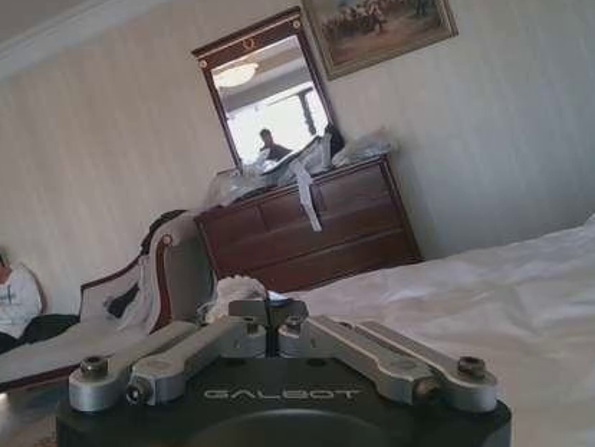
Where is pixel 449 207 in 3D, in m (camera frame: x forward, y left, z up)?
(3.570, -0.919, 0.102)

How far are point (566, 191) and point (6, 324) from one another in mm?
3760

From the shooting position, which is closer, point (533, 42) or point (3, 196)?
point (533, 42)

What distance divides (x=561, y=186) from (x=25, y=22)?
11.742ft

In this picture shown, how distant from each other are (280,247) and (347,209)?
1.455 ft

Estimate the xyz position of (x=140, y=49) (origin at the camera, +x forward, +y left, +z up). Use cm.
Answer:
(371.1, 108.0, 119.6)

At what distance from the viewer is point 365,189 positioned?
3150 mm

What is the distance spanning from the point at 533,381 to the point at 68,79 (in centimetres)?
378.5

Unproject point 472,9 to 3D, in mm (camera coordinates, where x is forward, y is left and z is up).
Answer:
(3344, -1025, 1264)

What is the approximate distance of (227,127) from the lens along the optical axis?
365.6 cm

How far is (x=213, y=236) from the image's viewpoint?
3345 millimetres

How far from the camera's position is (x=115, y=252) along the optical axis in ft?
13.148

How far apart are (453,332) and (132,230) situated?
3.189 m

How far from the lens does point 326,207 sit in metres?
3.201

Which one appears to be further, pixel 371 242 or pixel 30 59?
pixel 30 59

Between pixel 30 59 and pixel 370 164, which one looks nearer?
pixel 370 164

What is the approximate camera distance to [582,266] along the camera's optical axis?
129.4 centimetres

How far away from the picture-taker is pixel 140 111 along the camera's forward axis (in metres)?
3.791

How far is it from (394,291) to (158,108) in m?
2.731

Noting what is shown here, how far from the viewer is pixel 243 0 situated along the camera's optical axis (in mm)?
3546

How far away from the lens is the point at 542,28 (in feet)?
10.844
